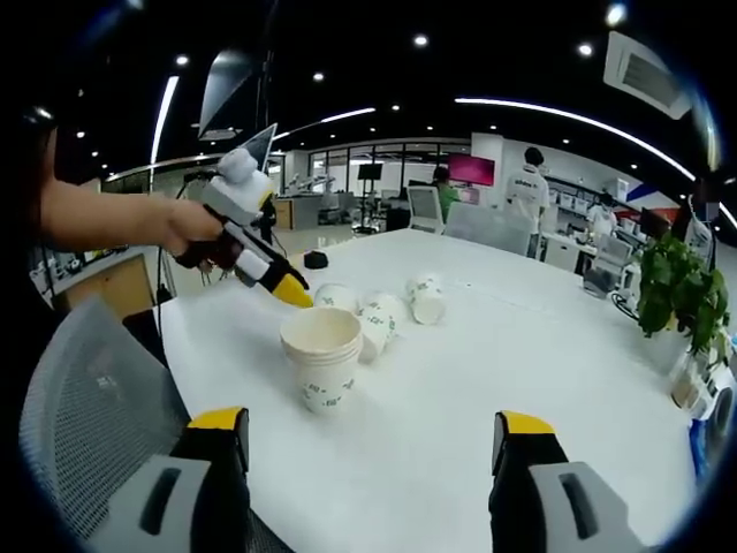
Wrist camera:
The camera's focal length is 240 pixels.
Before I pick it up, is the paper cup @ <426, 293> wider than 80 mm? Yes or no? No.
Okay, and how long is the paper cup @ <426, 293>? Roughly 85 mm.
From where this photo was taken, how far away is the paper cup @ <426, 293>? Roughly 392 mm.
